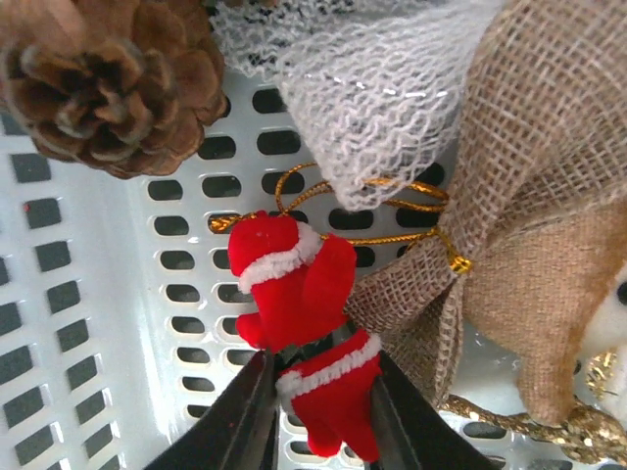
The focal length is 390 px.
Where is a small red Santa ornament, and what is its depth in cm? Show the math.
Location: (299, 278)
Edge pixels: (275, 216), (340, 445)
Span in the image = sqrt((340 - 275)^2 + (445 - 216)^2) = 238 px
Physical span: about 5.0 cm
Distance from the camera = focal length * physical span / span in the image = 390 * 5.0 / 238 = 8.2 cm
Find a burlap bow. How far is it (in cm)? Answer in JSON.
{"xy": [539, 181], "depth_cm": 6.2}
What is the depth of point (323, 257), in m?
0.076
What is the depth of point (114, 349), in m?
0.104
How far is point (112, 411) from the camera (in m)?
0.104
